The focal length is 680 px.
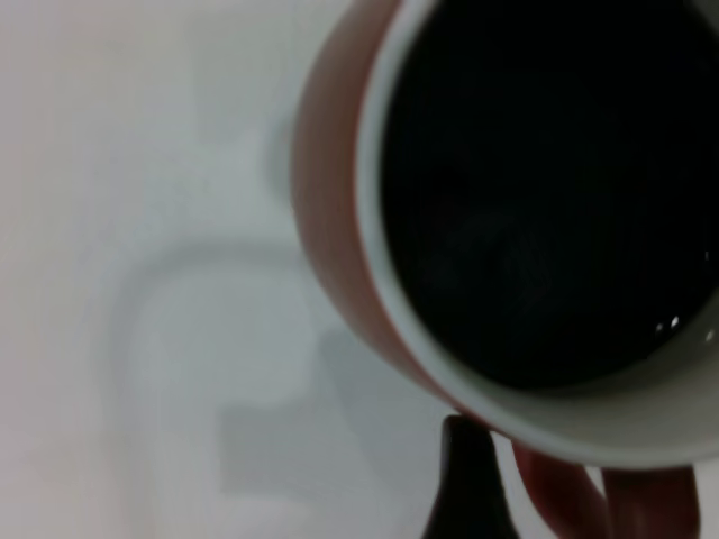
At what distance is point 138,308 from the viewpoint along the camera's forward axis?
0.194m

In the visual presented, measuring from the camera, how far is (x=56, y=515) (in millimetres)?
199

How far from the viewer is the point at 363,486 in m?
0.210

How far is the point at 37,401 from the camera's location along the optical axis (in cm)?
19.4

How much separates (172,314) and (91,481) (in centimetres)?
5.4

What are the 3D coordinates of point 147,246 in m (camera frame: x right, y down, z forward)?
(-0.058, -0.008, 0.192)

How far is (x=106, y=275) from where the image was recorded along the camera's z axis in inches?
7.55

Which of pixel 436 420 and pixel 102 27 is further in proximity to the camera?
pixel 436 420

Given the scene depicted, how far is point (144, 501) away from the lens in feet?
0.661

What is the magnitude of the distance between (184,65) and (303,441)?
0.113m

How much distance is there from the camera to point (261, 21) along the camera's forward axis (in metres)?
0.189

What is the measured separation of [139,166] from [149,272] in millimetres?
29

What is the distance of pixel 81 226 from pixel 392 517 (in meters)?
0.126

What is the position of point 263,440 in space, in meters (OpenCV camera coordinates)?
(-0.027, 0.049, 0.204)

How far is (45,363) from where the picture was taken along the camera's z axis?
19.3cm

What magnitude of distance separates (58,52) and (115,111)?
0.020 meters

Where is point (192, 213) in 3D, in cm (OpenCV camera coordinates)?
(-4.5, -1.7, 19.3)

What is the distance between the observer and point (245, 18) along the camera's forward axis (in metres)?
0.188

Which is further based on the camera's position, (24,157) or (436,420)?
(436,420)

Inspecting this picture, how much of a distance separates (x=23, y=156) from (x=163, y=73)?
44mm
